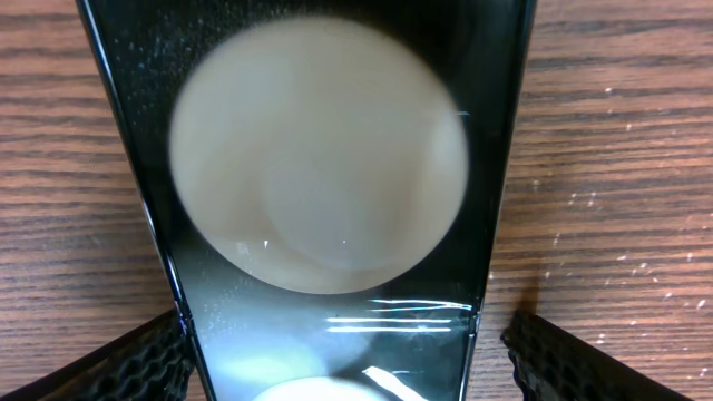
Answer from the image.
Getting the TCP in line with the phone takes 0.3 inches right and 0.0 inches down.
